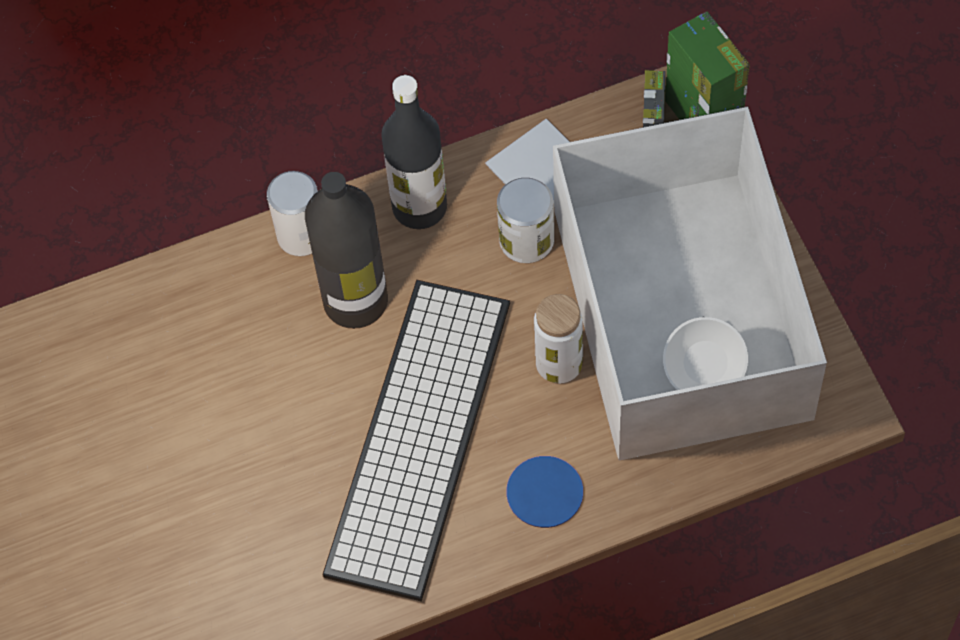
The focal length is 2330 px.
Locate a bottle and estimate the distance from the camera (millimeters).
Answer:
(346, 253), 2922 millimeters

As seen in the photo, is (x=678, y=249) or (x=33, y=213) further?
(x=33, y=213)

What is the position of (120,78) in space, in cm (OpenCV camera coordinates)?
(-66.3, -44.5, 429.9)

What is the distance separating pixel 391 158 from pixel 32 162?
1388mm

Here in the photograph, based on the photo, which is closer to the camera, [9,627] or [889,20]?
[9,627]

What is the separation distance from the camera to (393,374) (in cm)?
305.6

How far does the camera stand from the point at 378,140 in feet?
13.83

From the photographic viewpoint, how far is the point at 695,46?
3084mm

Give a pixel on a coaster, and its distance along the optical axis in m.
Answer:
(544, 491), 2.986 m

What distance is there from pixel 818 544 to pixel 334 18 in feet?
4.41

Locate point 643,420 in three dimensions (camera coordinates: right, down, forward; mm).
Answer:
(204, 125, 2910)

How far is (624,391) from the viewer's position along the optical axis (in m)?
3.05

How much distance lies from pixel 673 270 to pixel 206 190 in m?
1.31

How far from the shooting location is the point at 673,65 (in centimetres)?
314.6

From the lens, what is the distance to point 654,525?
2.96 m

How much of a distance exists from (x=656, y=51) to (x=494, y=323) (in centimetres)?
133.1

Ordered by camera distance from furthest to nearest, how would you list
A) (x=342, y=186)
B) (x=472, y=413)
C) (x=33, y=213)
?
(x=33, y=213) → (x=472, y=413) → (x=342, y=186)

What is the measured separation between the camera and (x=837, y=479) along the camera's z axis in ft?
12.74

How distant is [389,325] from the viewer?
10.196ft
